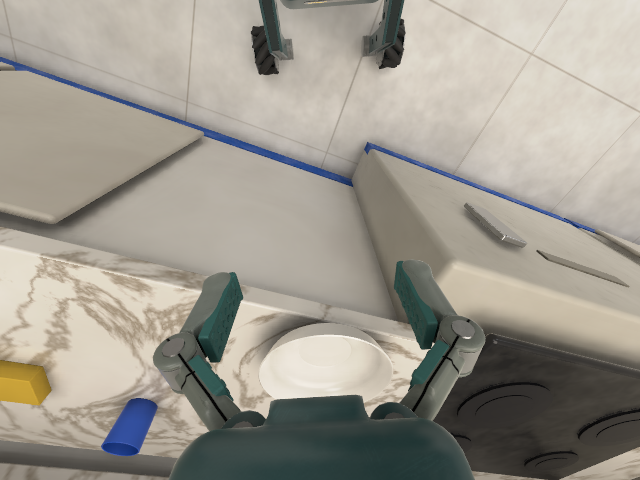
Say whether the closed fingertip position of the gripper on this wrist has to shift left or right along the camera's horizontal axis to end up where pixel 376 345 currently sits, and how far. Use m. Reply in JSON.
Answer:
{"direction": "right", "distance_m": 0.086}

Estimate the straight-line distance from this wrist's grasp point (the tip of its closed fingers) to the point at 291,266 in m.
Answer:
0.452

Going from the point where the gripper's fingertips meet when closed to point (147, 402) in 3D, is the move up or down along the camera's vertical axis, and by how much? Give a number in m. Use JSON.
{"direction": "down", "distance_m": 0.327}

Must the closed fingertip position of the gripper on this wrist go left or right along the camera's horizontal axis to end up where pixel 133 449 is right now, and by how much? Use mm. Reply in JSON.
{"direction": "left", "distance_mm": 377}

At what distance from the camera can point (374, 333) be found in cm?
45.5

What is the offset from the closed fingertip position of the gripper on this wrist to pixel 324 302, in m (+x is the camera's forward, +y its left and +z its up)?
(0.392, -0.010, -0.105)

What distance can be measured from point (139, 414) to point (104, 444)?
0.068 m

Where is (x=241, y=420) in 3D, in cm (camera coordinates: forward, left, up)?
(6.4, 1.9, -4.4)

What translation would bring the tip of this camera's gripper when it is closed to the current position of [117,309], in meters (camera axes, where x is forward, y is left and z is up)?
(0.291, 0.317, -0.092)

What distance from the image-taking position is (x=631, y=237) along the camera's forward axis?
145.3 cm

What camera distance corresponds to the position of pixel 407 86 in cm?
103.4

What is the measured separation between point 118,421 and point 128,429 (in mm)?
32

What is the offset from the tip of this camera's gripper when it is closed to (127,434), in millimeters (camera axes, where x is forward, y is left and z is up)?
(381, 368, -355)

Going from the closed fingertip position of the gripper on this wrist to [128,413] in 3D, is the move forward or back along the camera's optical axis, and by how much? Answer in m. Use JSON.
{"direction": "forward", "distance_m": 0.409}

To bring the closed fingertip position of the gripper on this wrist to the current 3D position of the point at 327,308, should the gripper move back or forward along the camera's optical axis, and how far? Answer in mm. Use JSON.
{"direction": "forward", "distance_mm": 339}

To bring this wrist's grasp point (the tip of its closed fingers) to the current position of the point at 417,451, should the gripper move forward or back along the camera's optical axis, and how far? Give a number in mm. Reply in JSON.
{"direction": "back", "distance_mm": 72}

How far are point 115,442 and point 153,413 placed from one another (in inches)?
2.97

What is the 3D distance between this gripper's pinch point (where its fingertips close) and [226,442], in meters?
0.074

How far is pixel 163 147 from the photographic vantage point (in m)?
0.753

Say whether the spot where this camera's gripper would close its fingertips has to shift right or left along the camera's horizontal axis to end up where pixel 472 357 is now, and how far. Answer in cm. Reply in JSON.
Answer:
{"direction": "right", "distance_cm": 4.8}
